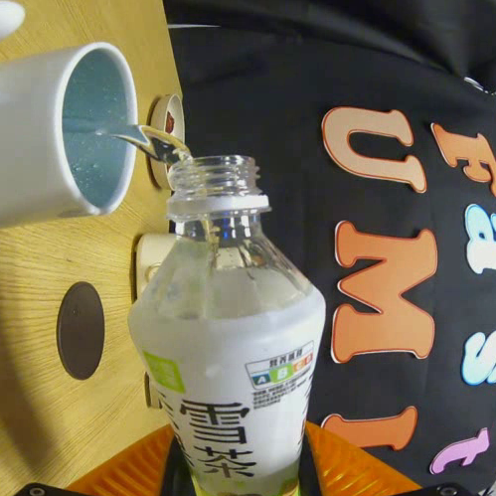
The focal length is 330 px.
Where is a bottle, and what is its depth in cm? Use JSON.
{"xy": [226, 322], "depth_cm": 7.7}
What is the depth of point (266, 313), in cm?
8.0
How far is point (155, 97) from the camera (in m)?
0.487
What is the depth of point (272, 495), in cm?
10.7
